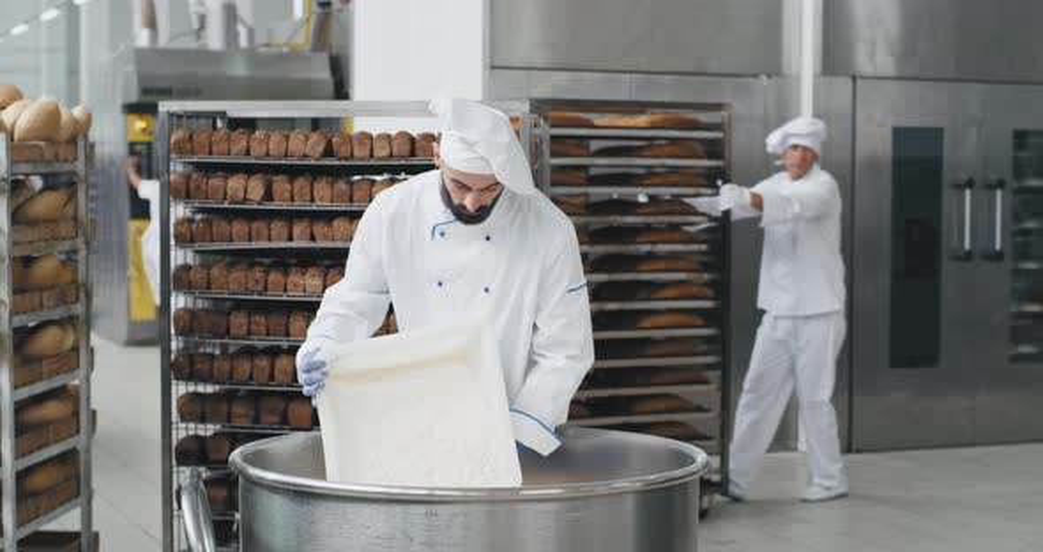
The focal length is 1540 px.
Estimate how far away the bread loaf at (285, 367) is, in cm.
491.0
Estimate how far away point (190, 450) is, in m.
5.059
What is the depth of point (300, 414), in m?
4.930
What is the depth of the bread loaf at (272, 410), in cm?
496.9
